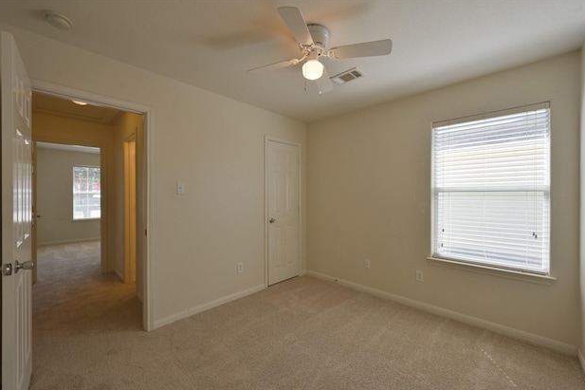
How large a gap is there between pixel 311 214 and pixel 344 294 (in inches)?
53.1

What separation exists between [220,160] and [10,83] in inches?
72.9

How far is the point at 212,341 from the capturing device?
7.49ft

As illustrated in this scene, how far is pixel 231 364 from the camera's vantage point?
6.45 ft

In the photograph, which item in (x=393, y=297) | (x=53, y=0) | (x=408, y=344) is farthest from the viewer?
(x=393, y=297)

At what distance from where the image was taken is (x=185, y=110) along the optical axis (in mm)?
2762

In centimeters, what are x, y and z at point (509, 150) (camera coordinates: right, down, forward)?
(206, -42, 238)

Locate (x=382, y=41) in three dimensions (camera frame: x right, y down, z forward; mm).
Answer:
(559, -951, 1568)

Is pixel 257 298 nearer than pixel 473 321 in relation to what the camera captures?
No

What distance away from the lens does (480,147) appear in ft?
8.36

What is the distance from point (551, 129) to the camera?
216 cm

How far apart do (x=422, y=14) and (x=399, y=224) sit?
2.17 m

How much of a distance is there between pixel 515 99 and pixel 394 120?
1.13 meters

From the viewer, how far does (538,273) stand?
2207 mm

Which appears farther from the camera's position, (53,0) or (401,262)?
(401,262)

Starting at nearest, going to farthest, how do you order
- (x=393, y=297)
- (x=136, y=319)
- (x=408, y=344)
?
1. (x=408, y=344)
2. (x=136, y=319)
3. (x=393, y=297)

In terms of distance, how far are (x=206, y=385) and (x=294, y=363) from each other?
2.15 feet

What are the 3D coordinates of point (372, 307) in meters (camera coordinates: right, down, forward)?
(0.94, 1.33, 2.94)

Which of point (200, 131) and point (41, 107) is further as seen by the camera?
point (41, 107)

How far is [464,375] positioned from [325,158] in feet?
9.60

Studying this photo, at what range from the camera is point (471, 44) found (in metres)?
1.98

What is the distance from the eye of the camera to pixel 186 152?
2763mm

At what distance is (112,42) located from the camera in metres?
2.01
